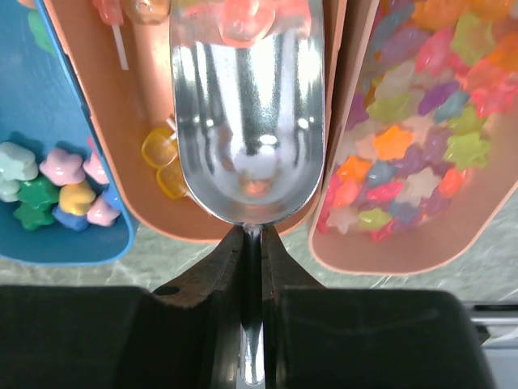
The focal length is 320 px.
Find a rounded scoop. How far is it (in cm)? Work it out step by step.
Pixel: (248, 104)
Opposite edges: (175, 113), (323, 111)
Apparent size = √((323 − 175)² + (113 − 111)²) = 148 px
Real size ≈ 5.6 cm
Depth = focal length × real size / apparent size = 320 × 5.6 / 148 = 12.1 cm
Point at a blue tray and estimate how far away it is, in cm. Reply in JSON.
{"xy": [44, 109], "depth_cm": 17.1}
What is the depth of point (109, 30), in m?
0.14
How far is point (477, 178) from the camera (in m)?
0.19
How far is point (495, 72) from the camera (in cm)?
14.8
